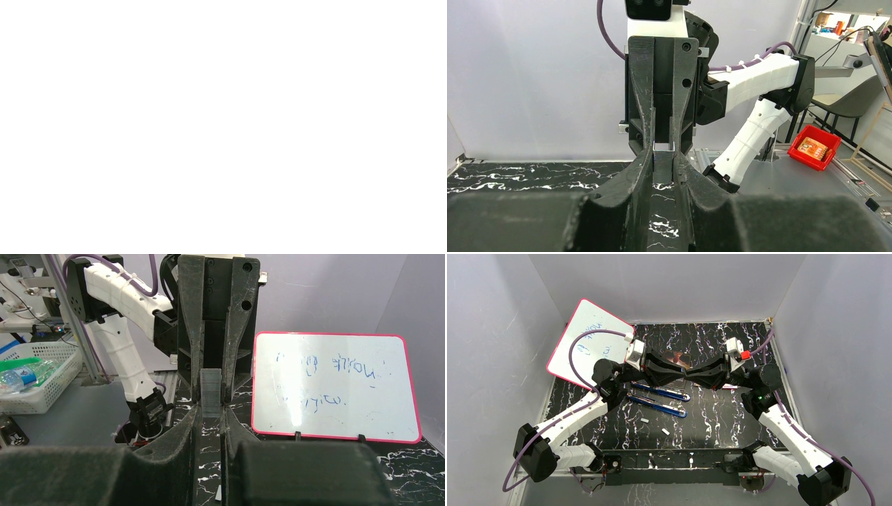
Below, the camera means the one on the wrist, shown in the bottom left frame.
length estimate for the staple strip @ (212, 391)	31 mm
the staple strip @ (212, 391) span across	12 mm
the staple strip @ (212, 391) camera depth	139 mm
